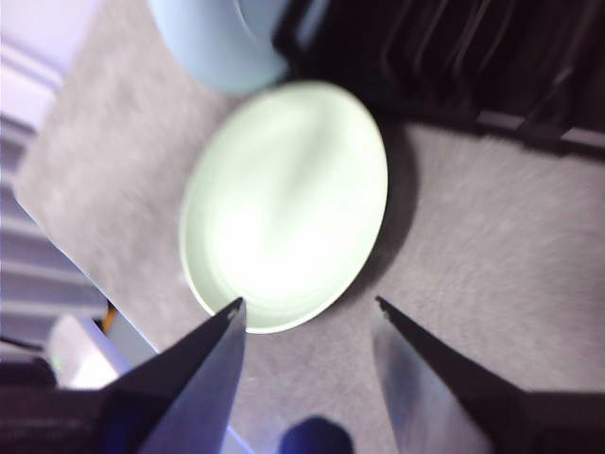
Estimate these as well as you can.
To reach the black plate rack @ (455, 57), the hand has to go right.
Distance from the fingertips to the pale green plate @ (284, 203): twenty-three centimetres.
With respect to the gripper tips, the lateral displacement of the pale blue plate @ (217, 43) is six centimetres to the left.
Relative to where the jaws point in the wrist view, the pale blue plate @ (217, 43) is eight centimetres up.
From the wrist cam's viewpoint, getting the tool on the black plate rack @ (455, 57) means going up.
